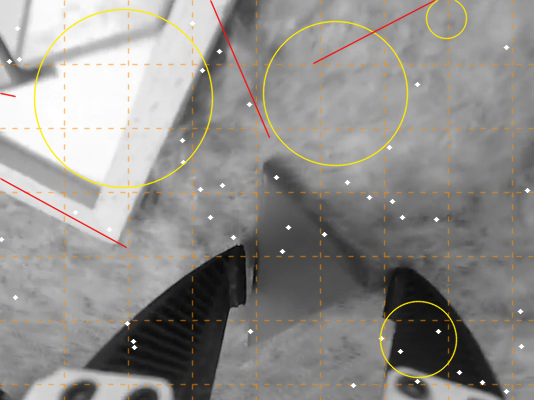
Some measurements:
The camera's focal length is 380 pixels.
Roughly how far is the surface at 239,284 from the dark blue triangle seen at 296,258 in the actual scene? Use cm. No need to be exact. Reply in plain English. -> Roughly 2 cm in a straight line.
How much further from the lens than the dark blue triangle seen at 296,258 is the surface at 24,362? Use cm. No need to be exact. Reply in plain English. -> Estimated 5 cm.
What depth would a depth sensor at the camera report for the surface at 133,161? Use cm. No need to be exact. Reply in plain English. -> It's roughly 11 cm from the lens.
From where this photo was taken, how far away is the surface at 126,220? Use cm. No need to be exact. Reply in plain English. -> Looks like 12 cm.
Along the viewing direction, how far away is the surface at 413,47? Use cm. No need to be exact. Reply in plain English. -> 9 cm from the camera.
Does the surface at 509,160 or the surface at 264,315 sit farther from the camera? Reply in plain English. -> The surface at 264,315 is deeper.
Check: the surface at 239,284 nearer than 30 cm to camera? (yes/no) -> yes
